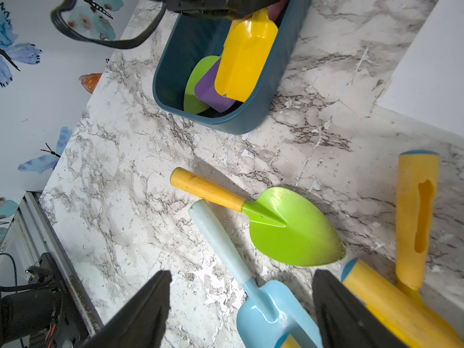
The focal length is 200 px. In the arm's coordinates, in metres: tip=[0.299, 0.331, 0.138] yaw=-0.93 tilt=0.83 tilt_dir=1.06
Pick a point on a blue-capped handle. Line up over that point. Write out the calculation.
Blue-capped handle: pixel (205, 219)
Where the gripper would land: (286, 257)
Offset right in the picture: about -0.088 m
Offset up in the picture: about 0.036 m
Picture right, in the arm's axes = (cos(yaw), sin(yaw)) = (cos(-0.93), sin(-0.93)) = (0.598, -0.802)
Picture up, in the arm's axes = (-sin(yaw), cos(yaw)) = (0.802, 0.598)
Move = offset right * picture right + offset up * picture up = -0.088 * (0.598, -0.802) + 0.036 * (0.802, 0.598) = (-0.024, 0.092) m
Target = tip + move = (0.299, 0.331) + (-0.024, 0.092) = (0.275, 0.423) m
Length of the move = sqrt((-0.024)^2 + 0.092^2) = 0.095 m
Lined up to begin with (within 0.02 m)? 0.095 >= 0.02, so no
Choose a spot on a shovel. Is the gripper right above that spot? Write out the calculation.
Shovel: pixel (273, 317)
Where the gripper would land: (286, 257)
Offset right in the picture: about -0.018 m
Offset up in the picture: about -0.056 m
Picture right, in the arm's axes = (cos(yaw), sin(yaw)) = (cos(-0.93), sin(-0.93)) = (0.598, -0.802)
Picture up, in the arm's axes = (-sin(yaw), cos(yaw)) = (0.802, 0.598)
Move = offset right * picture right + offset up * picture up = -0.018 * (0.598, -0.802) + (-0.056) * (0.802, 0.598) = (-0.056, -0.019) m
Target = tip + move = (0.299, 0.331) + (-0.056, -0.019) = (0.243, 0.312) m
Length of the move = sqrt((-0.056)^2 + (-0.019)^2) = 0.059 m
Lined up (within 0.02 m)? 0.059 >= 0.02, so no
